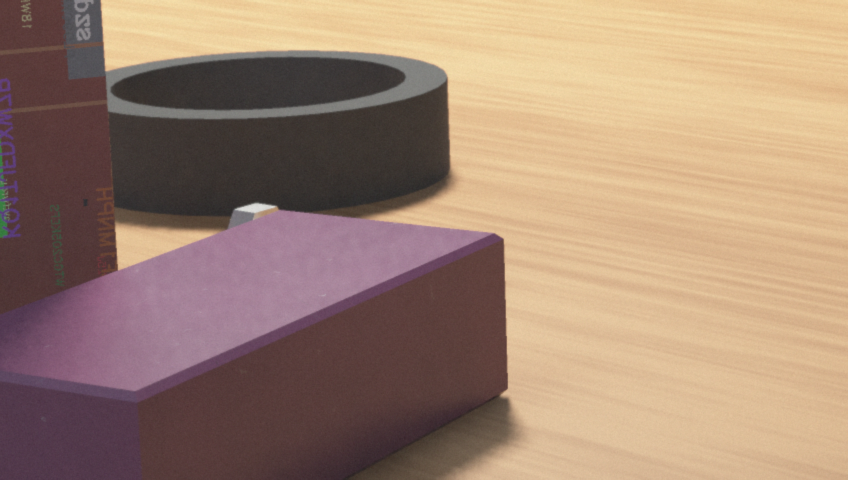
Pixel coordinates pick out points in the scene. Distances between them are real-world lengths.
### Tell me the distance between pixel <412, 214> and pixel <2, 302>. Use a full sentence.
A straight line from pixel <412, 214> to pixel <2, 302> would be 170 millimetres long.

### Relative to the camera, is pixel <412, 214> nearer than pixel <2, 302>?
nope

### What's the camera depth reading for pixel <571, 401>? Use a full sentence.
From the viewpoint of this photo, pixel <571, 401> is 479 millimetres away.

